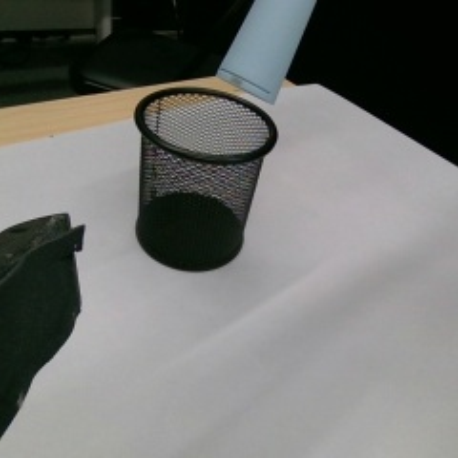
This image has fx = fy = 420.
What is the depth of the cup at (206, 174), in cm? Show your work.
True size ≈ 12.8 cm
Edges: (206, 90), (206, 270)
Size in pixels = 270 - 90 = 180 px
Distance from the camera = focal length * true size / size in pixels = 420 * 12.8 / 180 = 29.9 cm
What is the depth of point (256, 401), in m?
0.24
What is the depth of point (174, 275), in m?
0.29
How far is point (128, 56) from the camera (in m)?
1.05
